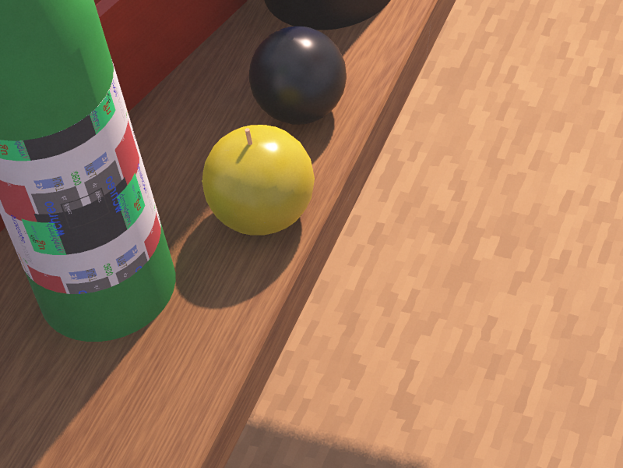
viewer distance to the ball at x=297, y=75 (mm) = 843
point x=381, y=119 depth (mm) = 889
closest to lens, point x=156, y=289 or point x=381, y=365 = point x=156, y=289
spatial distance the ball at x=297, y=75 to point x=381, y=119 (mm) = 71
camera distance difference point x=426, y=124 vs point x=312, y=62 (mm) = 1002
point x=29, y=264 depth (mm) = 761
